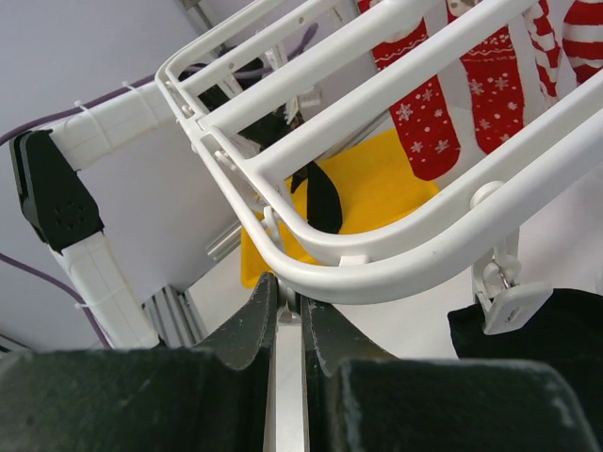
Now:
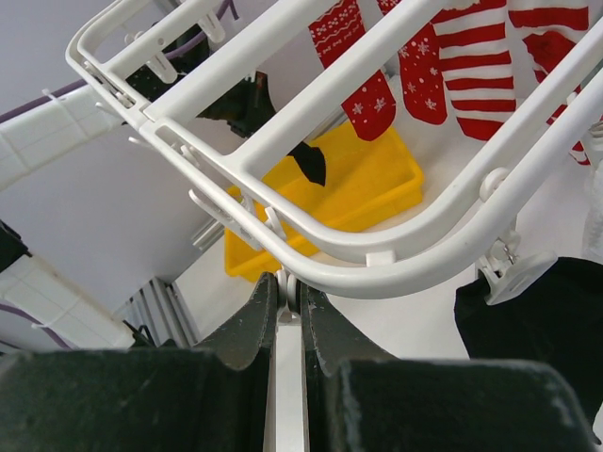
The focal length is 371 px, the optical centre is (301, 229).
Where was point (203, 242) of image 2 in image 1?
[217, 252]
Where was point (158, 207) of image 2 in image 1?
[176, 215]
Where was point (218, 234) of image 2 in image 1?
[233, 244]
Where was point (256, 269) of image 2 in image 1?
hidden
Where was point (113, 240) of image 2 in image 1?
[130, 246]
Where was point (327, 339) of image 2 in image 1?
on the gripper
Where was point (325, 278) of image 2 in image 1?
moved
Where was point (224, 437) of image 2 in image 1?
on the gripper
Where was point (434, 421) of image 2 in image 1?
on the gripper
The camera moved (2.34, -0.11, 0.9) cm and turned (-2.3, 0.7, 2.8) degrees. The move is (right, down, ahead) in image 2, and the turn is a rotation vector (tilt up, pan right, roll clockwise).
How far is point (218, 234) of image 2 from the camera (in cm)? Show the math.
Same point in image 1: (233, 244)
Lens distortion: small
Without the rotation = (233, 244) rotated by (2.3, -0.7, -2.8) degrees = (229, 233)
Parallax in x = 229 − 218 = 11 px
Pixels from centre = 229 − 301 = -72 px
Depth = (focal length × move right − pixels from centre × move ahead) / parallax = (371 × 2.34 − (-72) × 0.9) / 11 = (868.14 − (-64.8)) / 11 = 932.94 / 11 = 84.8 cm
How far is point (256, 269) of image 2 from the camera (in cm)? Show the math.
Same point in image 1: hidden, so can't triangulate
Depth by eye ≈ 65.5 cm
